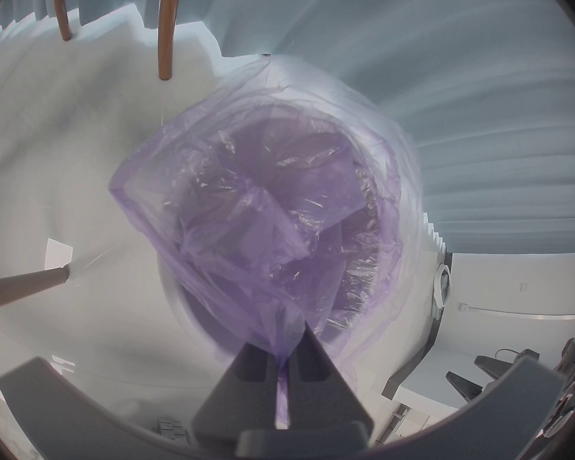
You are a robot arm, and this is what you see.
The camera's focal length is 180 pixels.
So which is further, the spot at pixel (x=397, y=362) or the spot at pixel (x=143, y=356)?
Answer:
The spot at pixel (x=397, y=362) lies farther out.
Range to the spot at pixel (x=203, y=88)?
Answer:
11.9in.
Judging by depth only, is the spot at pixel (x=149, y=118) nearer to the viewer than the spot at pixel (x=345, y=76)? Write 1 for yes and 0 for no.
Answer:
1
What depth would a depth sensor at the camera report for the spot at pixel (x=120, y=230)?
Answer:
10.6in, roughly.
